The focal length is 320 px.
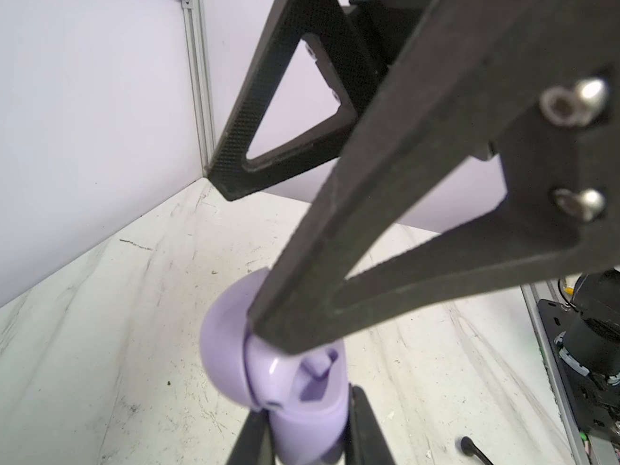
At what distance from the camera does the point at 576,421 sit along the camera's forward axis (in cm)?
35.3

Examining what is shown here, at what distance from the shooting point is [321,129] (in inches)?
5.25

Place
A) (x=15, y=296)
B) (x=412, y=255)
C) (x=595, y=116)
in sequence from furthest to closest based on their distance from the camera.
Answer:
1. (x=15, y=296)
2. (x=412, y=255)
3. (x=595, y=116)

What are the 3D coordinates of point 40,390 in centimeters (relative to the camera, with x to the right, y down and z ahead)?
(-29.3, 16.1, 35.3)

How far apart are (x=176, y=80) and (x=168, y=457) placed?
655mm

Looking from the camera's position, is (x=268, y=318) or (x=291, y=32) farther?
(x=291, y=32)

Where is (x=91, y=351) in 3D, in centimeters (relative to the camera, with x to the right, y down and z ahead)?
(-26.5, 13.5, 39.3)

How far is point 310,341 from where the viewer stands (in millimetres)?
71

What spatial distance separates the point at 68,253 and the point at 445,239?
0.649 metres

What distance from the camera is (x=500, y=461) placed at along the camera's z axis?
0.323 meters

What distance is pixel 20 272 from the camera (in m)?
0.481

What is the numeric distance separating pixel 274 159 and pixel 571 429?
0.438 metres

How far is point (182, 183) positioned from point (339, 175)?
80.0 cm

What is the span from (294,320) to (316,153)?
80 mm

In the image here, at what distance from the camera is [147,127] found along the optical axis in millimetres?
643

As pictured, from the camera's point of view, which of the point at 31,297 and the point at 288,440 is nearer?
the point at 288,440

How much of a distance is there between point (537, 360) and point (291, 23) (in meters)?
0.496

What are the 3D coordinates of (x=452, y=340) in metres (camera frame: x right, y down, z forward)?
(0.197, 0.139, 0.440)

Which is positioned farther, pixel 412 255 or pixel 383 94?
pixel 412 255

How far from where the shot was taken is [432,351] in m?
0.423

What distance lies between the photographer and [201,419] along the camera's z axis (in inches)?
13.35

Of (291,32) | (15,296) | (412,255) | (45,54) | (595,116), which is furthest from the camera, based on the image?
(15,296)

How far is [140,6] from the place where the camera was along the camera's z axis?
22.28 inches
